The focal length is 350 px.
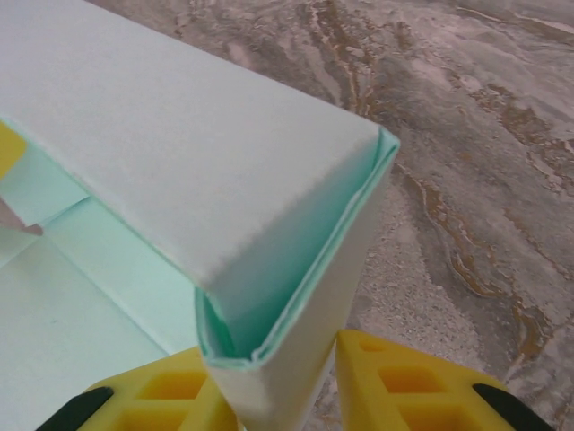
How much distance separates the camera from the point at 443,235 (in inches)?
9.22

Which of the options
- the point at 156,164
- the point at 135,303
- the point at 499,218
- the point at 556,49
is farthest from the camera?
the point at 556,49

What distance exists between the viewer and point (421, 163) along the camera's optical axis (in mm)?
252

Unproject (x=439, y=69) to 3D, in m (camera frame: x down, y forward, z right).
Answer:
(-0.116, 0.276, 0.121)

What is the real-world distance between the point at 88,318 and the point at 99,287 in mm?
15

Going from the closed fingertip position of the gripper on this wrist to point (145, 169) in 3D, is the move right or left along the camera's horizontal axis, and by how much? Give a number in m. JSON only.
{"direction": "left", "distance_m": 0.025}

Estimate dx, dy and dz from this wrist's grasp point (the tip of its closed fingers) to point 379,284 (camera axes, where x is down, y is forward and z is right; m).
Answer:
(0.009, 0.134, 0.058)

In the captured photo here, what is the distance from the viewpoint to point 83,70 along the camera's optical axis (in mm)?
78

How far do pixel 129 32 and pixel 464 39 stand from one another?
28.5cm

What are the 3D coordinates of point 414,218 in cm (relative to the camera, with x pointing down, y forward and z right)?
(0.2, 23.9, 8.7)

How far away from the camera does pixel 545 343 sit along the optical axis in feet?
0.684

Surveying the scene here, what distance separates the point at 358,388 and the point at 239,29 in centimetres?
31.5

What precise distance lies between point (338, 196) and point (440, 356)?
18.9cm

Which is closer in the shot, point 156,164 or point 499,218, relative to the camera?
point 156,164

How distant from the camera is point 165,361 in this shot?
7.5cm

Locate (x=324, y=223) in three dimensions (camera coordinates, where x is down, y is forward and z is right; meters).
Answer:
(0.001, 0.064, 0.007)

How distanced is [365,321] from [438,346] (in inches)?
1.79

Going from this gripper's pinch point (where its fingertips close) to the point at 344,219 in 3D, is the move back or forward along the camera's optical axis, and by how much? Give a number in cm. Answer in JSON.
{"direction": "back", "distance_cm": 2.6}

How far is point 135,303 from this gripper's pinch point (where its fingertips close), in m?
0.105

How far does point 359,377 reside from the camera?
6.7 cm

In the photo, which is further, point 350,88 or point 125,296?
point 350,88

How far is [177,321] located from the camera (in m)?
0.160

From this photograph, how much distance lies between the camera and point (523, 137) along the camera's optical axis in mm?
252

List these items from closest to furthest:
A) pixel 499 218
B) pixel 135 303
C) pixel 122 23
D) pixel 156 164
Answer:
1. pixel 156 164
2. pixel 122 23
3. pixel 135 303
4. pixel 499 218

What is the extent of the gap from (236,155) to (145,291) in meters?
0.130

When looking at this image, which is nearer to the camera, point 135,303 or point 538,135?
point 135,303

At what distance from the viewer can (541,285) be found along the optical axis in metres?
0.219
